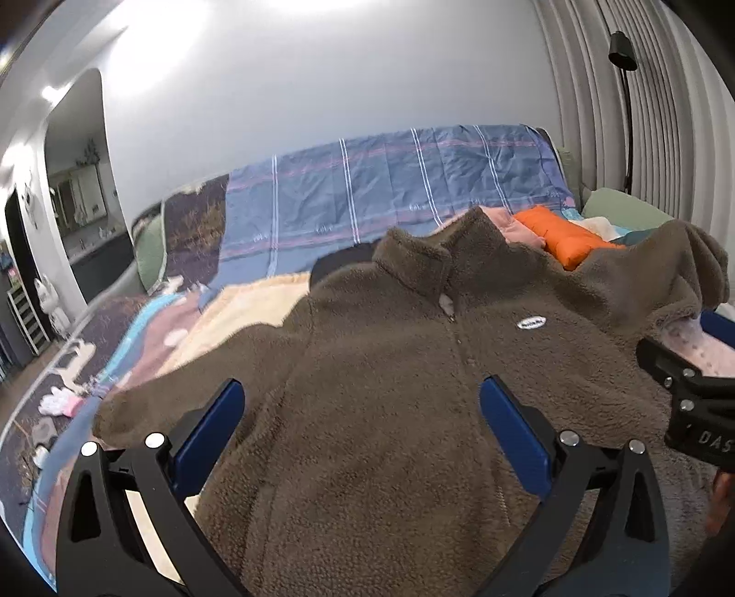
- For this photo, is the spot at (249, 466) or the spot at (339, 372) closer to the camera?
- the spot at (249, 466)
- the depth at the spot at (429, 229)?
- 103.5 centimetres
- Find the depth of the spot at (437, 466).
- 22.0 centimetres
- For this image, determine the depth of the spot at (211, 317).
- 69.1 centimetres
